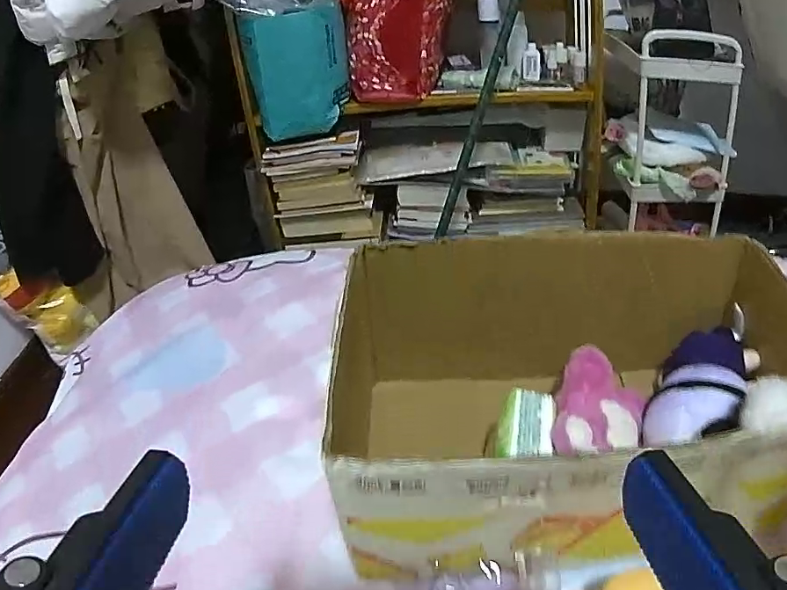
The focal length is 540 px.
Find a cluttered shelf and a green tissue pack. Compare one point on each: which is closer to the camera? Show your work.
Cluttered shelf: pixel (415, 82), depth ~ 95.6 cm
Green tissue pack: pixel (525, 425), depth ~ 25.8 cm
Compare the depths: 25.8 < 95.6
Closer: green tissue pack
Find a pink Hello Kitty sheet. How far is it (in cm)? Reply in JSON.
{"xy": [204, 398], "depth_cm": 37.5}
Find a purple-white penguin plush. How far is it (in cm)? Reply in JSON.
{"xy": [705, 385], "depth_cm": 26.4}
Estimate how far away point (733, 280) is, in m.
0.301
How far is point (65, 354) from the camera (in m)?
1.000
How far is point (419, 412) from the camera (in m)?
0.336
